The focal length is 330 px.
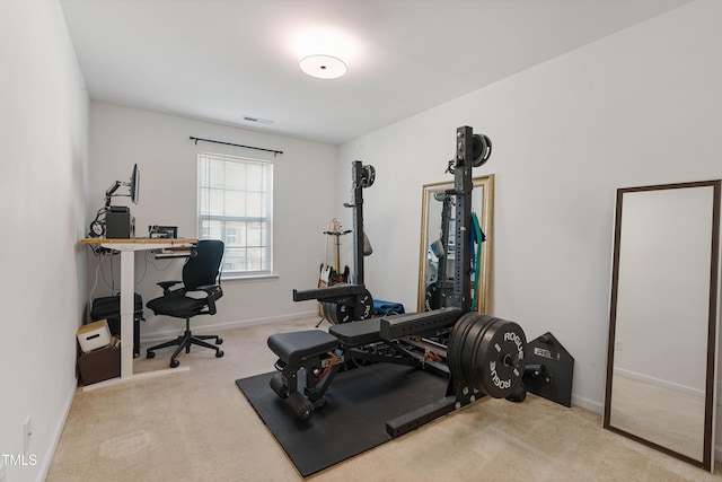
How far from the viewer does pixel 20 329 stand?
54.7 inches

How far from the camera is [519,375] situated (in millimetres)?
2105

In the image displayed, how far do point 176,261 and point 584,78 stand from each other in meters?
4.55

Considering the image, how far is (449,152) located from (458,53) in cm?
112

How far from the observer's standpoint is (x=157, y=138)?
3.97 meters

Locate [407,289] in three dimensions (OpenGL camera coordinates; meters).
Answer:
(0.58, -0.60, -4.07)

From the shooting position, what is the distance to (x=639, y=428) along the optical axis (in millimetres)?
2117

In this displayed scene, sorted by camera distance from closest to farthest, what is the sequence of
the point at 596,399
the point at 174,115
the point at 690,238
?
1. the point at 690,238
2. the point at 596,399
3. the point at 174,115

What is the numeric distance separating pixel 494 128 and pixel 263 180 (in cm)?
319

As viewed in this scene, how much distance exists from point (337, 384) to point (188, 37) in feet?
9.73

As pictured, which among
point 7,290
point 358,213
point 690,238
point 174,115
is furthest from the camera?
point 174,115

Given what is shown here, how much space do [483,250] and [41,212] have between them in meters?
3.20

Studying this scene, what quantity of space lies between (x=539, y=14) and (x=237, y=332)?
439 cm

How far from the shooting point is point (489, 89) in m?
3.16

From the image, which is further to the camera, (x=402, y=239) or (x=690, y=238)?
(x=402, y=239)

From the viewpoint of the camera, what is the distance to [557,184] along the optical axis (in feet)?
8.74

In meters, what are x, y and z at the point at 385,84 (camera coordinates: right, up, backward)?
(0.23, 1.51, -3.16)

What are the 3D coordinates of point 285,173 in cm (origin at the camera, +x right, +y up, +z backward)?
(-112, 101, -491)

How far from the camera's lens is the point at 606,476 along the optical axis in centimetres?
177

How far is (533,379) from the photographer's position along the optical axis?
272 centimetres

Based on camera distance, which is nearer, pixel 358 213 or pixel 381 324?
pixel 381 324

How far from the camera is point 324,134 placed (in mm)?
4832

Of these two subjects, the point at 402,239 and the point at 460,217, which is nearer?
the point at 460,217
